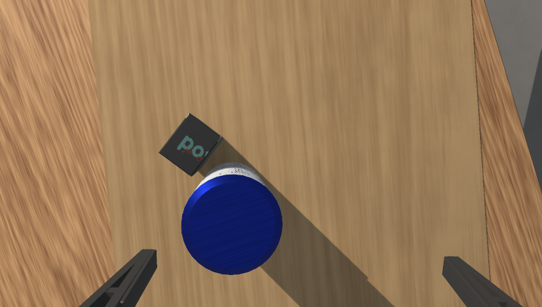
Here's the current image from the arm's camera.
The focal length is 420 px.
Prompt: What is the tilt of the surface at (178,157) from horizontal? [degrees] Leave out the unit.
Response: 0

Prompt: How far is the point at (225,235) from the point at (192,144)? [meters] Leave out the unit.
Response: 0.071

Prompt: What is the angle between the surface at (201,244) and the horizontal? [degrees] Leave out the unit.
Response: 0

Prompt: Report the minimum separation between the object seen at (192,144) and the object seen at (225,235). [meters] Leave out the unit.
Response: 0.007

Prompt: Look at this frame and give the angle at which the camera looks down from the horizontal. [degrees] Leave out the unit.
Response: 84

